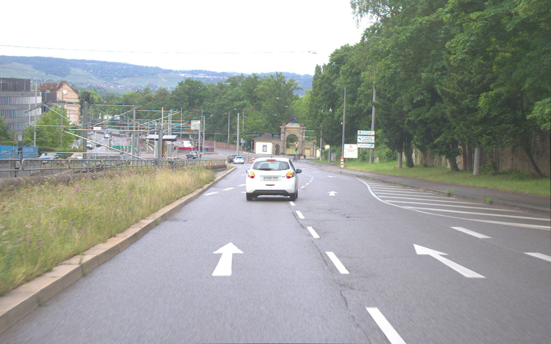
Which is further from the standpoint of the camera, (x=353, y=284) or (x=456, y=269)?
(x=456, y=269)

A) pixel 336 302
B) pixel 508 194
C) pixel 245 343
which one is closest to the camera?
pixel 245 343

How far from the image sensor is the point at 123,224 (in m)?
17.1

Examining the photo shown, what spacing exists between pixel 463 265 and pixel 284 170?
1860 cm

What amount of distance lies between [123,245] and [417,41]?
4868 cm

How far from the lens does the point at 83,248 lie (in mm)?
13156

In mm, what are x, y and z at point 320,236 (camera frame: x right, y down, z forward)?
(882, 1279, 18648)

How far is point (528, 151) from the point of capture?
185 ft

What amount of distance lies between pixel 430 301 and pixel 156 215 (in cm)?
1204

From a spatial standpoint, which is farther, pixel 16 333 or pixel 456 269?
pixel 456 269

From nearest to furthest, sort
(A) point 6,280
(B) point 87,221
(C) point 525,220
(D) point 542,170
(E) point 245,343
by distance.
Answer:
(E) point 245,343 < (A) point 6,280 < (B) point 87,221 < (C) point 525,220 < (D) point 542,170

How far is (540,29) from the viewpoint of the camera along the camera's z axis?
4152 cm

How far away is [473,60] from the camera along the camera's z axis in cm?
4124

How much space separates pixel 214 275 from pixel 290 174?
20.0 metres

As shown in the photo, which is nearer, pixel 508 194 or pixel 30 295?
pixel 30 295

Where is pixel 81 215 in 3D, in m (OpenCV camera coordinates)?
(-3.16, 0.76, 16.13)

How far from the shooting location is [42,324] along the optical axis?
8402 millimetres

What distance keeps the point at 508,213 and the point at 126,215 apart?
41.0ft

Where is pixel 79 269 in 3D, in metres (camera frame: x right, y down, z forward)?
(-2.24, 1.16, 11.32)

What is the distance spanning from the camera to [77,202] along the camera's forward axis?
19.5 m

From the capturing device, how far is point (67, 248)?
12560 millimetres

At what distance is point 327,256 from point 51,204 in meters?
5.76

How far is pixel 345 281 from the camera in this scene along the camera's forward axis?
11.8 metres
